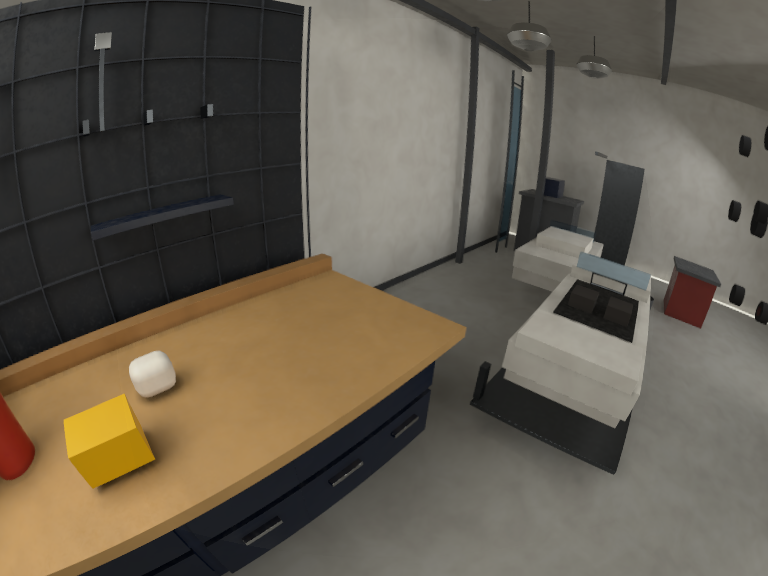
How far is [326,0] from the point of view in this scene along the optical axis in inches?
104.87

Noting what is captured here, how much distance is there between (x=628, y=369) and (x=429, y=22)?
189.17 inches

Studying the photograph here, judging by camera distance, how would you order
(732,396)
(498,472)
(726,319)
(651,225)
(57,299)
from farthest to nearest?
1. (651,225)
2. (726,319)
3. (732,396)
4. (498,472)
5. (57,299)

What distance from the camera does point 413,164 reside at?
4.556 metres

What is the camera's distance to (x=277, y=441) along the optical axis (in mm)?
1184

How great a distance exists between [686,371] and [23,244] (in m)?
6.306

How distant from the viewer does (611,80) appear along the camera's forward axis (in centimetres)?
519.3

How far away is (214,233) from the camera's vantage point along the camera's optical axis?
87.79 inches

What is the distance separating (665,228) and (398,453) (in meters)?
7.028

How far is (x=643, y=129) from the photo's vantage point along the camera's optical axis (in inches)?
201.94

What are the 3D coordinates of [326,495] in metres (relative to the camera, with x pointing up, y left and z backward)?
(-1.223, 0.339, -1.753)

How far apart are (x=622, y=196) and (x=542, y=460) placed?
5.588m

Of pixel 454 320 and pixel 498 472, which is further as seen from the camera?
pixel 454 320

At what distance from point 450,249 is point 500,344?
8.836 ft

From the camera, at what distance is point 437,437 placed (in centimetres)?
250.5

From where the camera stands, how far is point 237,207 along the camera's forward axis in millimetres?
2327

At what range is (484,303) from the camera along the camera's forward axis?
4603 mm

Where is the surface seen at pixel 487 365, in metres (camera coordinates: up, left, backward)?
(-0.588, -0.785, -2.484)

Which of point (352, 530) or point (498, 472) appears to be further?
point (498, 472)

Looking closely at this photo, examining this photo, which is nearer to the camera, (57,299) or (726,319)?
(57,299)

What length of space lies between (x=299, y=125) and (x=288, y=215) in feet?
2.430

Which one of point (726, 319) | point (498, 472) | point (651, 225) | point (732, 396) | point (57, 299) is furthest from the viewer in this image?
point (651, 225)

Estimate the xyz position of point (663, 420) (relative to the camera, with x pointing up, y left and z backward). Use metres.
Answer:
(-1.299, -2.739, -2.407)
